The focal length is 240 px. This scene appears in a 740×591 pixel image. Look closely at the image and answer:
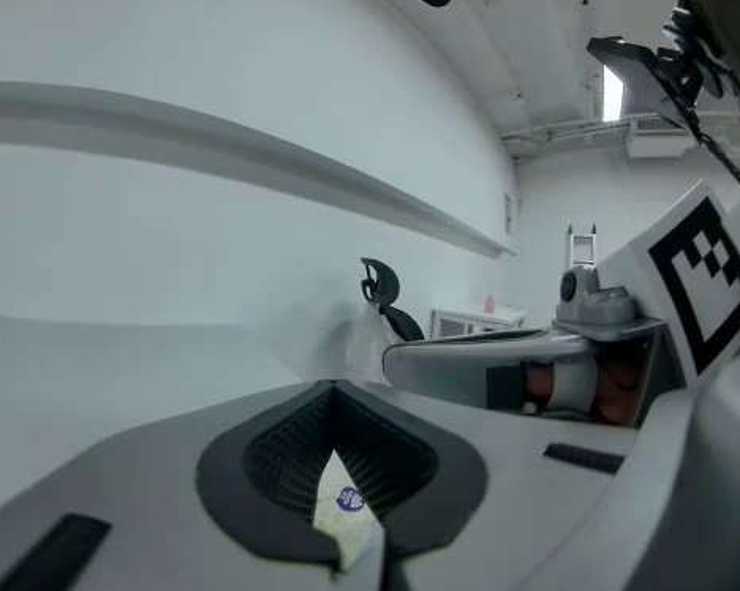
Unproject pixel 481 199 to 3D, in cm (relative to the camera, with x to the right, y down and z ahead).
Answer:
(114.0, -92.6, 221.4)

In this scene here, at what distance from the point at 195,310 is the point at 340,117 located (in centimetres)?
104.7

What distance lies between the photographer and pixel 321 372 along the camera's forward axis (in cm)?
122.6

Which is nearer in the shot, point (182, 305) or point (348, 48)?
point (182, 305)

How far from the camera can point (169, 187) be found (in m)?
0.603

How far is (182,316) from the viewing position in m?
0.716

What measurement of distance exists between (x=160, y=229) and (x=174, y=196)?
0.132 m

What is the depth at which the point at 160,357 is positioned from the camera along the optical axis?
0.454 m

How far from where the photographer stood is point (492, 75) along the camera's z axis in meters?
1.754

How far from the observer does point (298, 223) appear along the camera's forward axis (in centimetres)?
100.6

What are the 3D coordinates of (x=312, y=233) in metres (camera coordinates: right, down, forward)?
(-0.268, -0.293, 1.066)

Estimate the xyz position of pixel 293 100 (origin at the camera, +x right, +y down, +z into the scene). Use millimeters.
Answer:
(-284, -782, 733)

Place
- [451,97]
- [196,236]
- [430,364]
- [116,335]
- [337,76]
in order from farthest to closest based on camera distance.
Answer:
[451,97]
[337,76]
[196,236]
[116,335]
[430,364]

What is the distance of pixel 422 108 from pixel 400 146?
0.503 metres

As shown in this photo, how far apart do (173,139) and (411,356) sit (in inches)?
40.27

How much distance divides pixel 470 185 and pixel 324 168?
60.83 inches

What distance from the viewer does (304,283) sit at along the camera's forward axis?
3.528ft

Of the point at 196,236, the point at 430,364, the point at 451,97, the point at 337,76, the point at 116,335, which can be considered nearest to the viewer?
the point at 430,364

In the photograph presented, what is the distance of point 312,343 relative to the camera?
115.8 cm

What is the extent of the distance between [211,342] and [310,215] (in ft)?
2.311

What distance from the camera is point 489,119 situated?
246.0 centimetres

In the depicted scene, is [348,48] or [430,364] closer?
[430,364]

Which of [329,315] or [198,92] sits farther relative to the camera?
[329,315]
